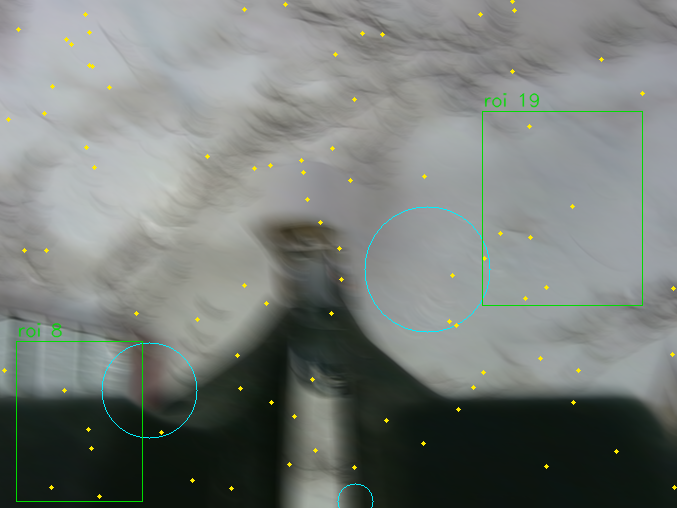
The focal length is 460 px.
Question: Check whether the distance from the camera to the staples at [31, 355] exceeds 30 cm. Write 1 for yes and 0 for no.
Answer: 0

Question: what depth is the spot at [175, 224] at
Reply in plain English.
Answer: The spot at [175, 224] sits about 17.7 cm away.

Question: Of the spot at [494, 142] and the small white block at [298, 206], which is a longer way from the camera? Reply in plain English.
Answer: The spot at [494, 142], by depth.

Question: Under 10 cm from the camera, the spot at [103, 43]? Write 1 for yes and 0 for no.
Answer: 0

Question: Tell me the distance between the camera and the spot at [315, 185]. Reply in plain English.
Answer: That's 10.3 cm.

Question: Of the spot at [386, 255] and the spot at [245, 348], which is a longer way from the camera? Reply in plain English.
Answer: That would be the spot at [386, 255].

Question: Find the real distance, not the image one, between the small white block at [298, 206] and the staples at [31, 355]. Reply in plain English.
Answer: 15.0 cm

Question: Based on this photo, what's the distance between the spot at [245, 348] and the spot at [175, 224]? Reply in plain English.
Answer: About 9.1 cm.

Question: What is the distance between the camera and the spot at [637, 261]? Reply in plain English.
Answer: I'd estimate 17.8 cm.

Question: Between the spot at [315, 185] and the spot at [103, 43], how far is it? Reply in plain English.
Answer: About 11.7 cm.

